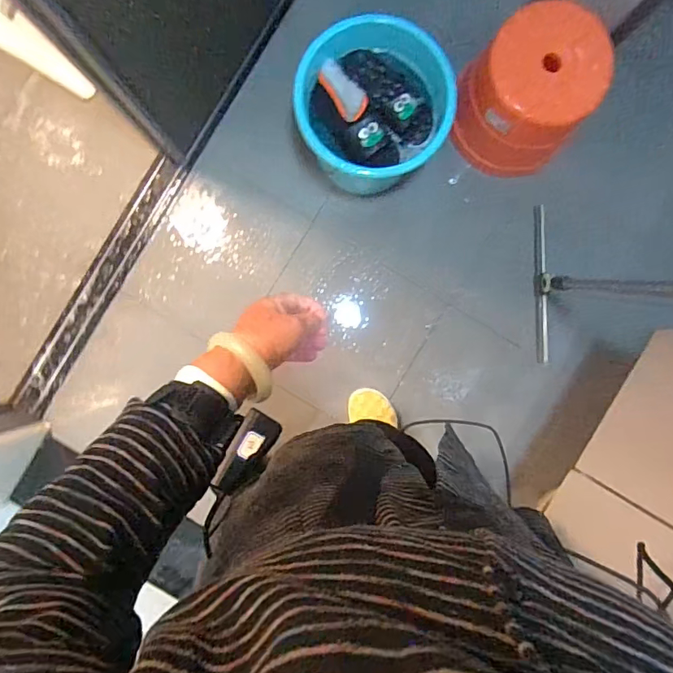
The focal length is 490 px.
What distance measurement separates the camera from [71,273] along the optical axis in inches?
46.28

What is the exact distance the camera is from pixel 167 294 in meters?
1.19

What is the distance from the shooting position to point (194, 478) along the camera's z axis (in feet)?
1.20

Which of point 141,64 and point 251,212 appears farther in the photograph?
point 251,212

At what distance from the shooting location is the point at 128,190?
1202mm

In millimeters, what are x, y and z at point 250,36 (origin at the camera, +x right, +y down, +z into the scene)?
(-205, -716, 1167)

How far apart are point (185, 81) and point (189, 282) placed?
45.4 centimetres

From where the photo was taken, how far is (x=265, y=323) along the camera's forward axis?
16.88 inches

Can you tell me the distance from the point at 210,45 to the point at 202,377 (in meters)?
1.02

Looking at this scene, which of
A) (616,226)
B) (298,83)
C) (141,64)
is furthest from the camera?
(616,226)

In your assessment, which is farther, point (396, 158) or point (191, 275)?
point (191, 275)

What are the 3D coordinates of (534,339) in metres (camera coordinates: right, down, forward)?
(0.481, 0.007, 1.185)

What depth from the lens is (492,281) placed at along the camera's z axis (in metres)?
1.19

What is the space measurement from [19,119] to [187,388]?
1.14m

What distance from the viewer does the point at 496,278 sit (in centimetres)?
119.2

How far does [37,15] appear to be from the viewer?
61.7cm

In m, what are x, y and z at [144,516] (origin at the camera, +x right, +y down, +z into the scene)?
(-0.127, 0.119, 0.326)

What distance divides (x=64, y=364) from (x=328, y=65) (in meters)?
0.89

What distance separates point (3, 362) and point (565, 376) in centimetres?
135.9

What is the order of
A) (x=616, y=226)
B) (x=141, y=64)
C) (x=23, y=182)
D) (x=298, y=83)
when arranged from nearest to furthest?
(x=298, y=83)
(x=141, y=64)
(x=23, y=182)
(x=616, y=226)

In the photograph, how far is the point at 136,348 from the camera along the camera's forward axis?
118.2 cm

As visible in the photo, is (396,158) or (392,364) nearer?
(396,158)

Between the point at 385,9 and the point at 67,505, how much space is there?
55.09 inches
